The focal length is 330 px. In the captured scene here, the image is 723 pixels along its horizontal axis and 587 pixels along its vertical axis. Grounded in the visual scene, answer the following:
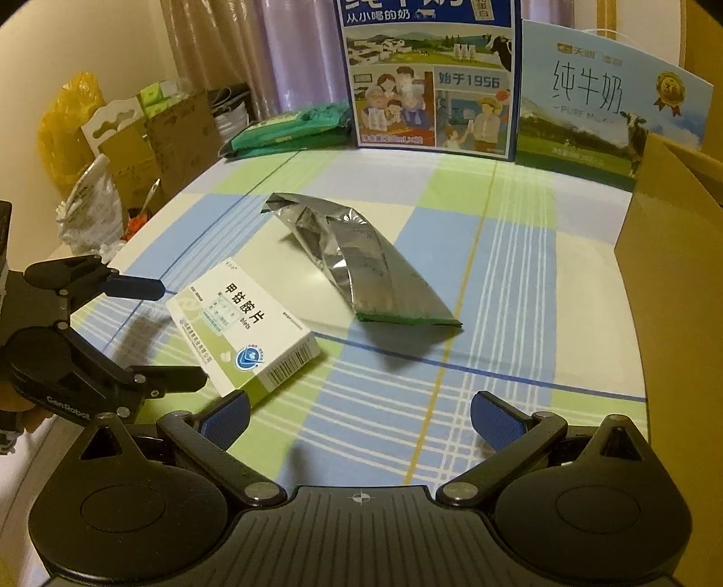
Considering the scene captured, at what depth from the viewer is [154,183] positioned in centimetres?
89.7

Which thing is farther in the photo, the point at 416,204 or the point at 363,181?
the point at 363,181

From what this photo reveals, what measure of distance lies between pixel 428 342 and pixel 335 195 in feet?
0.726

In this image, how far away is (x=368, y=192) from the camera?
1.196ft

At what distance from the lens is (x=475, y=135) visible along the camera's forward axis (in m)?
0.379

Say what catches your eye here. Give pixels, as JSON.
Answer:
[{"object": "open cardboard carton", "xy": [673, 253]}]

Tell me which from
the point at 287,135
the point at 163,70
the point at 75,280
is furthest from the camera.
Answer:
the point at 163,70

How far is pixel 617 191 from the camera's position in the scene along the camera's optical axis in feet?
1.086

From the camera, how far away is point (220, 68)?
1.255 m

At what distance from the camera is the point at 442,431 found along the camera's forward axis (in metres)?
0.183

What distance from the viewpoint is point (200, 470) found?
2.38 inches

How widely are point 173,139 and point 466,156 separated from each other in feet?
3.215

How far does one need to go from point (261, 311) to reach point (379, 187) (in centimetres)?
22.0

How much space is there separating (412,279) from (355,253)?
4.3 cm

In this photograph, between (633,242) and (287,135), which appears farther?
(287,135)

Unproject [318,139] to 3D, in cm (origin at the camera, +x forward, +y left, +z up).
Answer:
(45.7, 6.2, 25.9)

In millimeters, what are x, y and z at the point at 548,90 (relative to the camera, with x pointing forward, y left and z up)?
(291, -225, 264)

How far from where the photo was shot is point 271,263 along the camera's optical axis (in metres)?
0.300
